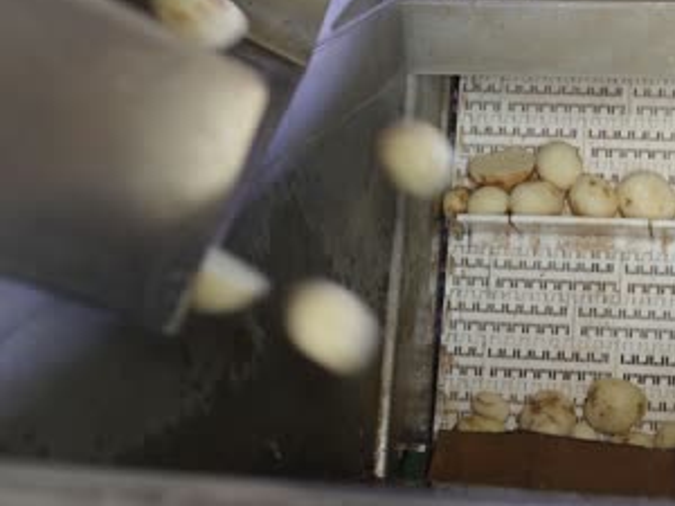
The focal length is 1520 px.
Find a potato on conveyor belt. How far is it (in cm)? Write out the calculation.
Location: (502, 167)
Edges: (469, 172), (534, 163)
Span in pixels = √((534 - 469)² + (172 - 163)²) = 66 px
Physical span ≈ 8.1 cm
Distance from the camera = focal length · physical span / span in pixels = 1520 · 8.1 / 66 = 186.5 cm
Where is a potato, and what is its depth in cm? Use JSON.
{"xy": [199, 12], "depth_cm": 131.9}
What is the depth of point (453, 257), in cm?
190.2
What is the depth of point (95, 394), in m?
1.25
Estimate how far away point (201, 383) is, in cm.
134.8
